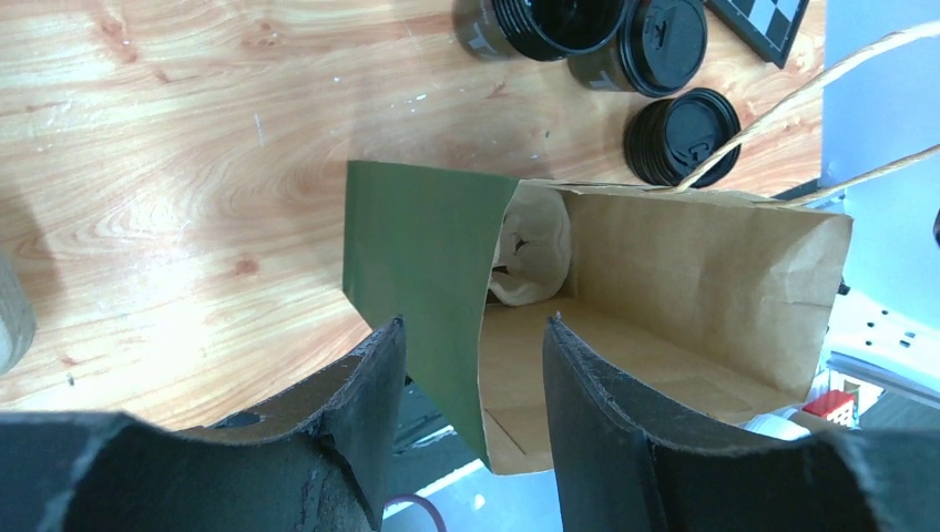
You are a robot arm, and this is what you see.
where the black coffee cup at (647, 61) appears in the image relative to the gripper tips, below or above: above
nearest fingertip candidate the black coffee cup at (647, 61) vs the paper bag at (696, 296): the paper bag
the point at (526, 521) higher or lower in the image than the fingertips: lower
